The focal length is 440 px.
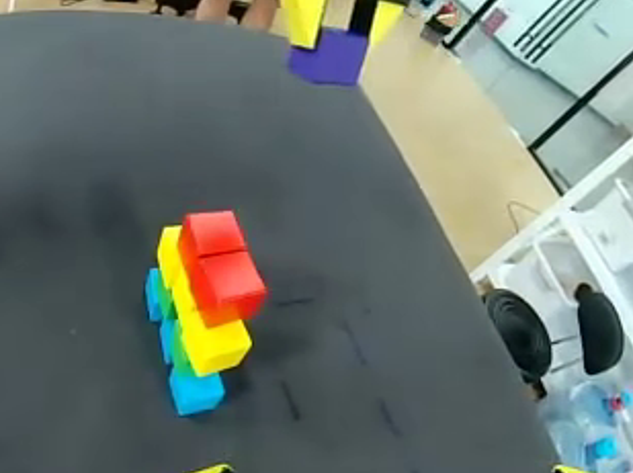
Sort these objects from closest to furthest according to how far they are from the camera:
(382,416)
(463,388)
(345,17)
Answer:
1. (382,416)
2. (463,388)
3. (345,17)

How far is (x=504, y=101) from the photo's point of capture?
131.93 inches

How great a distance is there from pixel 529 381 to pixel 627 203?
709mm

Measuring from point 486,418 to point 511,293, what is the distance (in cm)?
95.2

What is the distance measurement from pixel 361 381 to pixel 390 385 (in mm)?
31

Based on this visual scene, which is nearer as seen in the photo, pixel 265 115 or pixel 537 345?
pixel 265 115

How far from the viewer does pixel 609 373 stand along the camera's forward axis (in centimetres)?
130.3

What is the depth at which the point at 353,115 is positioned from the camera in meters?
0.647

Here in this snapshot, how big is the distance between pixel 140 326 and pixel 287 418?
0.136 m

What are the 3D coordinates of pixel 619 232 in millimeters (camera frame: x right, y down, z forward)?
(1016, -57, 1222)

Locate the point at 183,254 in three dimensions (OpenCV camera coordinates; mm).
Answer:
(-80, 8, 253)

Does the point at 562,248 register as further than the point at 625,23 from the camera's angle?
No

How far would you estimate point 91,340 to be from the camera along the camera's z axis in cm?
28.7

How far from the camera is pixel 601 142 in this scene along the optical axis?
2634 mm

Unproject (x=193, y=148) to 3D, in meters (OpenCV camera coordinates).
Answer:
(-0.136, -0.099, 0.457)

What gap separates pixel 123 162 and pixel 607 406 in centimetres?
141.6

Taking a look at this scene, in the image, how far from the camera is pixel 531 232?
1525 millimetres

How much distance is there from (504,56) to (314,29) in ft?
12.303

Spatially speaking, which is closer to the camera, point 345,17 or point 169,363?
point 169,363

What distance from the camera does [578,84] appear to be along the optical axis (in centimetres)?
269.5

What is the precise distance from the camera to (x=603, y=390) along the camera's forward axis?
1.104m

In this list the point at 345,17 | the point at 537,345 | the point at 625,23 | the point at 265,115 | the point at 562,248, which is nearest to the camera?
the point at 265,115

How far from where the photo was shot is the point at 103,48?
19.71 inches
